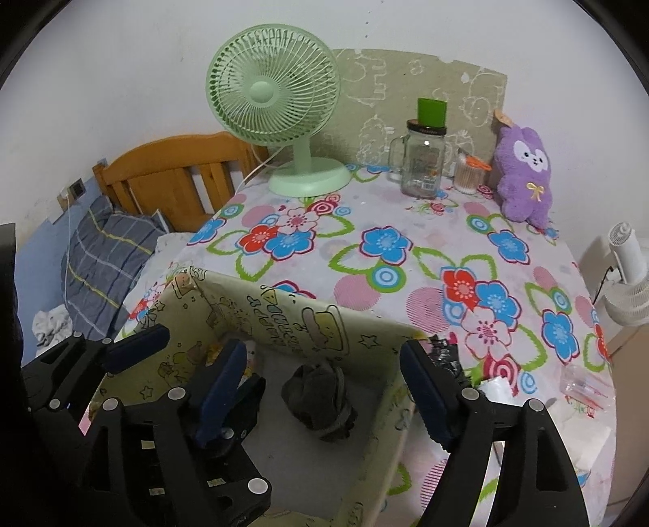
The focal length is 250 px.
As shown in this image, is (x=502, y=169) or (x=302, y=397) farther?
(x=502, y=169)

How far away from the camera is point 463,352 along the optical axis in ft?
0.73

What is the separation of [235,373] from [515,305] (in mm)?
324

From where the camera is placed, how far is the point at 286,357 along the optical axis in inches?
8.67

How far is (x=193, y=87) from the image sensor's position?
463 millimetres

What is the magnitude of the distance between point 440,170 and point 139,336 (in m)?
0.47

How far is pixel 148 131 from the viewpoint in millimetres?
587

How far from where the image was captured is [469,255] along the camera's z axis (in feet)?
1.04

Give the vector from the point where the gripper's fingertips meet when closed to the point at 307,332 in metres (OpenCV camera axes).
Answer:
(-0.012, 0.003, 0.047)

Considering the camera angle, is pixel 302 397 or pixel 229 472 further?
pixel 302 397

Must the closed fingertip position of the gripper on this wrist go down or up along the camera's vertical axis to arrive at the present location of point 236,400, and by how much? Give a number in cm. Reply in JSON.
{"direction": "down", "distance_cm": 2.0}

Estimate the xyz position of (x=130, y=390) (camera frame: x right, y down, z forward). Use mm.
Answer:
(-150, 89, 138)

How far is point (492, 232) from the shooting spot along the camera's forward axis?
1.149 ft

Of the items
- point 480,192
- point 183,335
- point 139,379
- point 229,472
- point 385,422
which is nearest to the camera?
point 229,472

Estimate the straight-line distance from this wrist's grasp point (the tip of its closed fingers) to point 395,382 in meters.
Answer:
0.05

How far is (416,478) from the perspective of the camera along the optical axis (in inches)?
5.74

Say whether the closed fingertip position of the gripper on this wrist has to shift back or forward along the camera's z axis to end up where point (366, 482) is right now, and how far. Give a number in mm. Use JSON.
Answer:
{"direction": "back", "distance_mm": 35}

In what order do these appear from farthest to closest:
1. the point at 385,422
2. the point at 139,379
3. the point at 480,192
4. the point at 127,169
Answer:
the point at 127,169 → the point at 480,192 → the point at 139,379 → the point at 385,422

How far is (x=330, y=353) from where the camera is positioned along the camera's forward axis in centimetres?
18.3

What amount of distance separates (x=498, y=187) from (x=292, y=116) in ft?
1.33

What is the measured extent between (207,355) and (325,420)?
13.8cm

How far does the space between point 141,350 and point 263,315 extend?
0.310 feet

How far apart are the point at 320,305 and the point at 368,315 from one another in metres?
0.03

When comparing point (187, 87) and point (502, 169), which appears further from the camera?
point (187, 87)

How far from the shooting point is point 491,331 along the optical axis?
0.23 m

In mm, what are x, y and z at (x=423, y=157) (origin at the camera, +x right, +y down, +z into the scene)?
(172, -206, 367)

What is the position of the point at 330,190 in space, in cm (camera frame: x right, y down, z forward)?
(1.6, -16.6, 45.5)
